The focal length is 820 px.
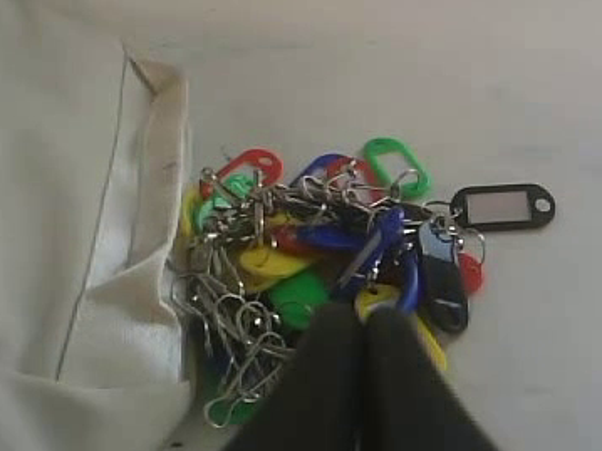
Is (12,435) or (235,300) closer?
(12,435)

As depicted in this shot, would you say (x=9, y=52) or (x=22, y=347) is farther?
(x=9, y=52)

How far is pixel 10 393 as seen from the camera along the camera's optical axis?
262 mm

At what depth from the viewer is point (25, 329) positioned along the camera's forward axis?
0.285 meters

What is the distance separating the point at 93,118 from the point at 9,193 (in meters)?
0.059

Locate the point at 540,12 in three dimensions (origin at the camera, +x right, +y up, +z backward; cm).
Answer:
(15.8, 14.1, -52.8)

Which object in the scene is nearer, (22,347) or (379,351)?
(379,351)

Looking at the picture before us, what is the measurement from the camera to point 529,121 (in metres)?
0.435

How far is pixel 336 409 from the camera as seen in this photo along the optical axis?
0.089 m

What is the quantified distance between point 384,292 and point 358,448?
23.1 centimetres

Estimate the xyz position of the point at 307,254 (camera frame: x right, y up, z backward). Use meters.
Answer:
(0.003, -0.012, -0.347)

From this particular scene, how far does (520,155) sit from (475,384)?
0.485 feet

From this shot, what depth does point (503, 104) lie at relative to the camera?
44.8 cm

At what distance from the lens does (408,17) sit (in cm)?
52.8

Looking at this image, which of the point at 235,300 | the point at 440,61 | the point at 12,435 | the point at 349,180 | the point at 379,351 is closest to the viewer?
the point at 379,351

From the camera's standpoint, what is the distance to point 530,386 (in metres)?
0.309

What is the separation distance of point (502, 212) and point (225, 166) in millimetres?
134

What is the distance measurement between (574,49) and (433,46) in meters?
0.087

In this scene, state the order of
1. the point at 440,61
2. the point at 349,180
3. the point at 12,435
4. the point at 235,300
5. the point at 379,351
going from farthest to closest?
the point at 440,61 → the point at 349,180 → the point at 235,300 → the point at 12,435 → the point at 379,351

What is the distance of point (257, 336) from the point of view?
1.031 feet

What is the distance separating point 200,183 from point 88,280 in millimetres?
92

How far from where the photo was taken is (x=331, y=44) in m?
0.503

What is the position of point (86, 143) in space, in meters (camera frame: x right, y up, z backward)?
(-0.088, 0.034, -0.346)
